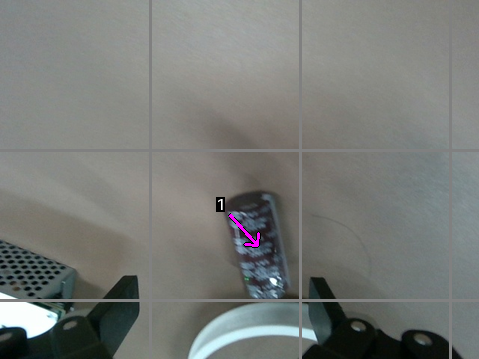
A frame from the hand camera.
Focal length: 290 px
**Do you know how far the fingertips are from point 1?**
0.032 metres.

